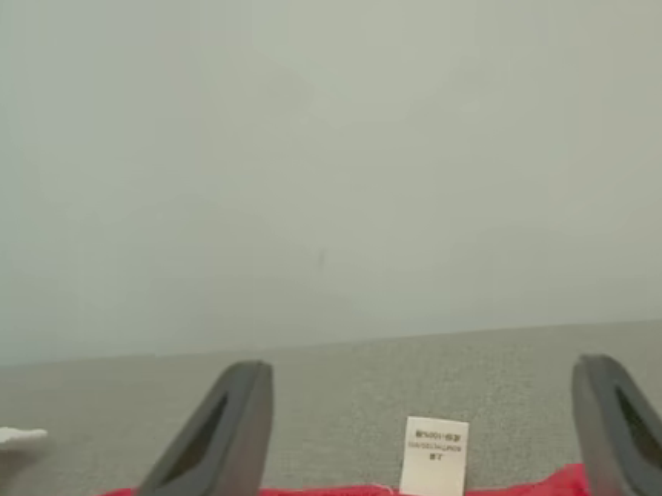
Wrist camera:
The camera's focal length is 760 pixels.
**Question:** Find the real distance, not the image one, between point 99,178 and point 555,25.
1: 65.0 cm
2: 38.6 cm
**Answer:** 2

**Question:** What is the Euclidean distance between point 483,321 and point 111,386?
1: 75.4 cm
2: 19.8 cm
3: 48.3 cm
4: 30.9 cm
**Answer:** 4

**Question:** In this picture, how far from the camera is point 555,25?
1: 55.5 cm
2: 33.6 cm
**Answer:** 1

